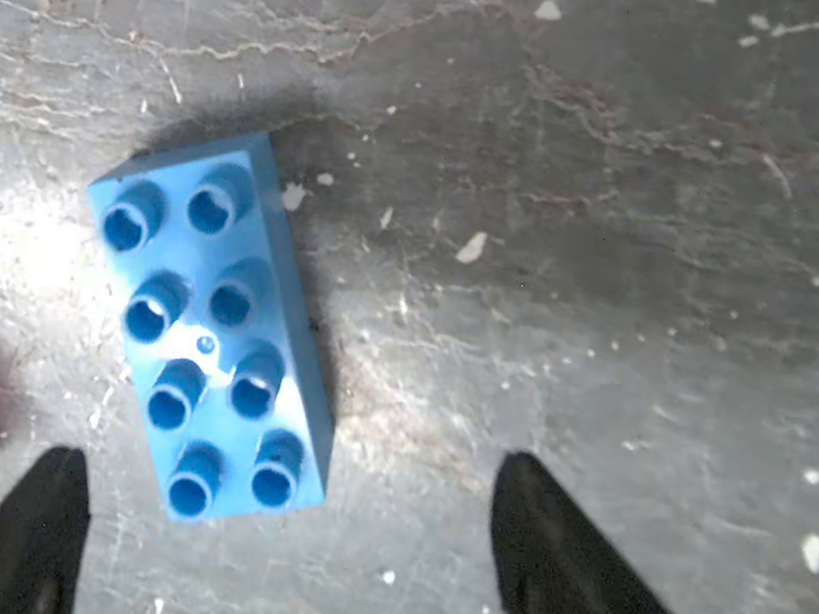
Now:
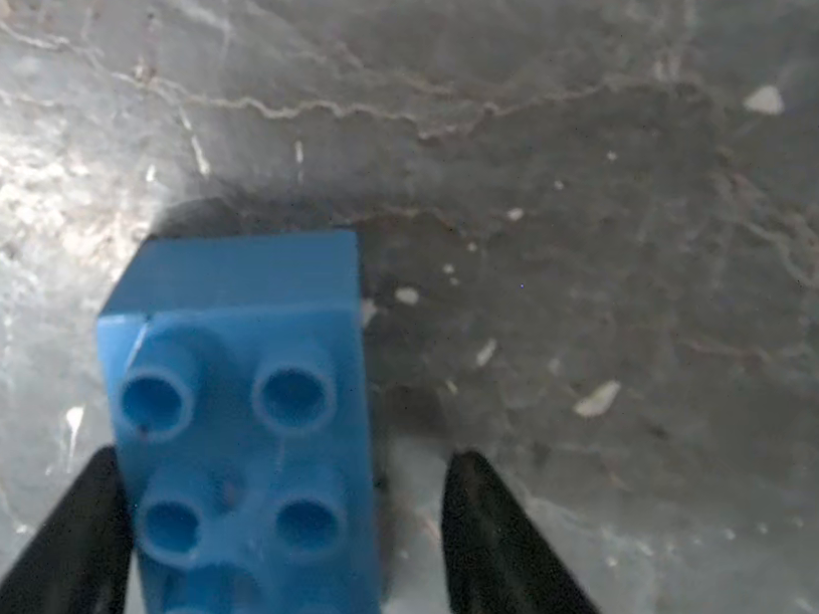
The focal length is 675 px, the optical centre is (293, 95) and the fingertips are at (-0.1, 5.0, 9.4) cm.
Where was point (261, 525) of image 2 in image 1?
[203, 316]
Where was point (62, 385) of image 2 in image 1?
[92, 272]
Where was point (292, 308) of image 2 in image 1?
[211, 160]
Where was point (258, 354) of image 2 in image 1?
[187, 188]
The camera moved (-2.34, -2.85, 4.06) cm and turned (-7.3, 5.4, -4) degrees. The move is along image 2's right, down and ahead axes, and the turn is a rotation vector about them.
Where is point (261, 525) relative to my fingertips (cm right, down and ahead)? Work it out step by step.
Match in image 1: (203, 316)
Lens distortion: small
Corrected for the turn = (203, 316) rotated by (7.3, -5.4, 4) degrees = (129, 218)
Parallax in y = 218 - 525 = -307 px
Pixels from centre = 218 - 95 = 123 px
Depth = (focal length × move down - pixels from centre × move ahead) / parallax = (675 × (-2.85) - 123 × 4.06) / (-307) = (-1923.75 - 499.38) / (-307) = -2423.13 / (-307) = 7.9 cm
Right of the camera ≈ -0.4 cm
Down from the camera ≈ 4.7 cm
From the fingertips = (right, down, depth) - fingertips = (-0.4, 4.7, 7.9) - (-0.1, 5.0, 9.4) = (-0.3, -0.3, -1.5) cm
Between the fingers? maybe
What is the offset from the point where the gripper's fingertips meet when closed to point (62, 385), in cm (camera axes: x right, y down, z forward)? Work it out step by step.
Match in image 1: (92, 272)
Lens distortion: small
Corrected for the turn = (92, 272) rotated by (7.3, -5.4, 4) degrees = (17, 170)
Parallax in y = 170 - 385 = -215 px
Pixels from centre = 170 - 95 = 75 px
Depth = (focal length × move down - pixels from centre × move ahead) / parallax = (675 × (-2.85) - 75 × 4.06) / (-215) = (-1923.75 - 304.5) / (-215) = -2228.25 / (-215) = 10.4 cm
Right of the camera ≈ -3.5 cm
Down from the camera ≈ 4.1 cm
From the fingertips = (right, down, depth) - fingertips = (-3.5, 4.1, 10.4) - (-0.1, 5.0, 9.4) = (-3.4, -0.9, 1.0) cm
Between the fingers? maybe
